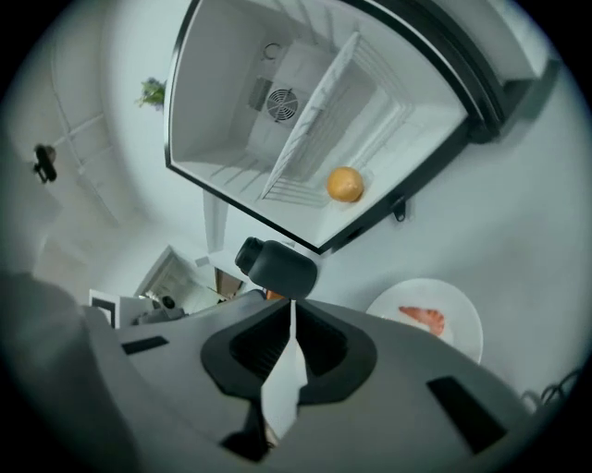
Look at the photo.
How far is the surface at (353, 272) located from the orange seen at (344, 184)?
17.4 centimeters.
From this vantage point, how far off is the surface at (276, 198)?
34.5 centimeters.
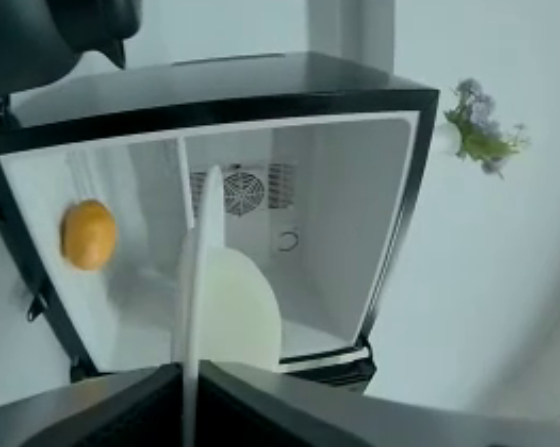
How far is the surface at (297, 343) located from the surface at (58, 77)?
49.4 centimeters.
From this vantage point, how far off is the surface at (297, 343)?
52.4 centimeters.
